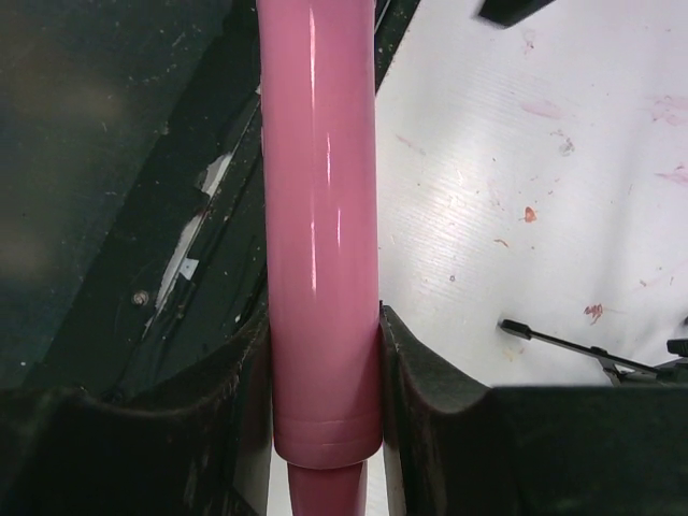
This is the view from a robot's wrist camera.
Is the point at (324, 241) farther from the camera than the point at (444, 169), or is it the other way around? Answer: the point at (444, 169)
Is the point at (633, 315) farther from the camera than the point at (171, 498), or is it the other way around? Answer: the point at (633, 315)
What is the Euclidean distance between the point at (444, 169) and the point at (633, 315)? Answer: 19 centimetres
Please tell me the depth of the point at (658, 233) as seen from the camera. Answer: 35 centimetres
Can you tell how far the point at (199, 345) is from the camera? Answer: 32 centimetres
